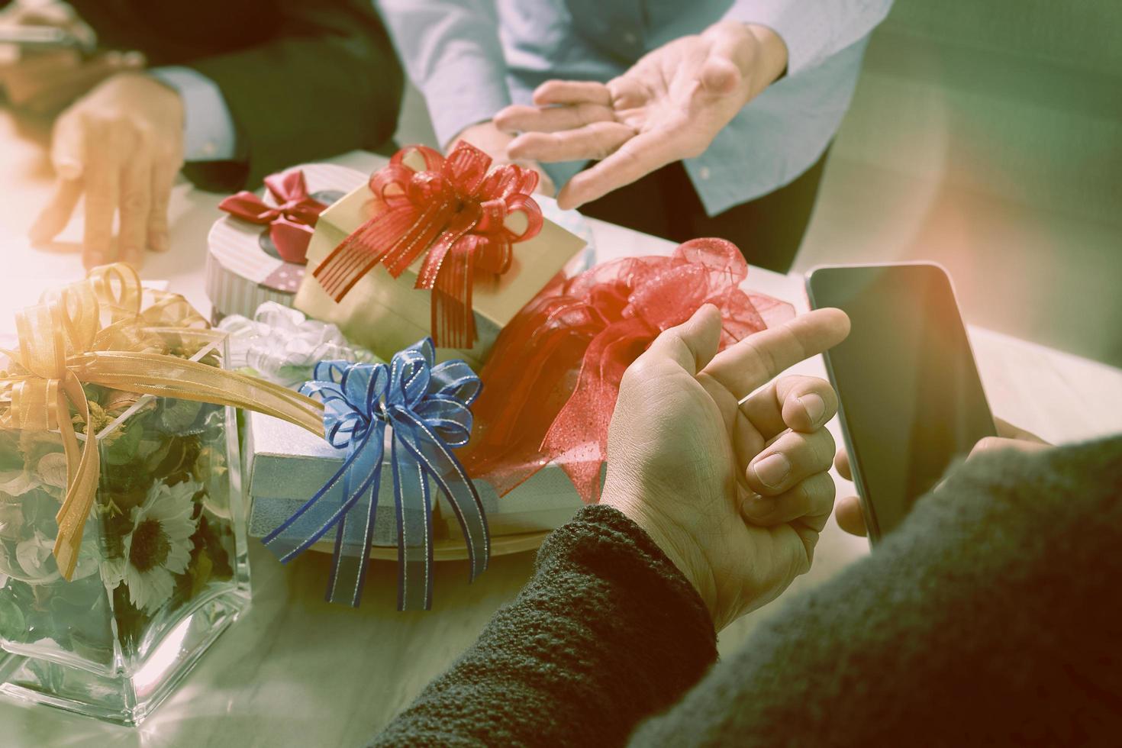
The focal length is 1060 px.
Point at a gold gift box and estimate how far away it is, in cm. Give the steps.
Location: (407, 305)
Edges: (298, 291), (582, 246)
Size in the image = √((582 - 298)² + (291 - 246)²) = 288 px
True size ≈ 15.2 cm
Distance = focal length × true size / size in the image = 1060 × 15.2 / 288 = 55.9 cm
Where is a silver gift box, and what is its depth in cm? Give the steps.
Location: (315, 465)
Edges: (246, 469), (571, 514)
Size in the image = √((571 - 246)² + (514 - 469)²) = 328 px
True size ≈ 15.2 cm
Distance = focal length × true size / size in the image = 1060 × 15.2 / 328 = 49.1 cm
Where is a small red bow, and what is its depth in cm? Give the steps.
Location: (438, 229)
Edges: (332, 296), (536, 173)
Size in the image = √((536 - 332)² + (296 - 173)²) = 238 px
True size ≈ 12.5 cm
Distance = focal length × true size / size in the image = 1060 × 12.5 / 238 = 55.7 cm
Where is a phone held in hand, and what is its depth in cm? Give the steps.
Location: (901, 382)
Edges: (888, 265), (904, 518)
Size in the image = √((904 - 888)² + (518 - 265)²) = 254 px
True size ≈ 13.9 cm
Distance = focal length × true size / size in the image = 1060 × 13.9 / 254 = 58.0 cm
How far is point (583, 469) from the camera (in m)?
0.494
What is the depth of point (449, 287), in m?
0.534
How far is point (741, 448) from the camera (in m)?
0.512
